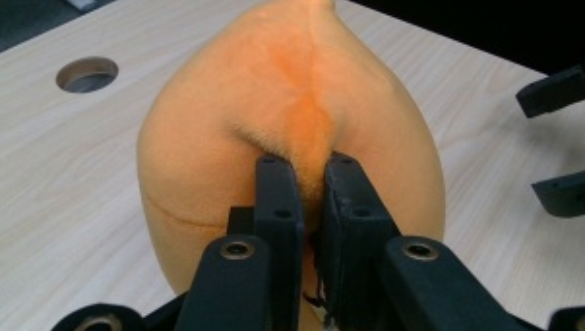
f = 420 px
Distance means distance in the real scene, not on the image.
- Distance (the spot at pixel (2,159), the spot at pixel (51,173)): 0.038 m
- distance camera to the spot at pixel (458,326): 0.054 m
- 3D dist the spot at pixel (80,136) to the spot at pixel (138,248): 0.107 m
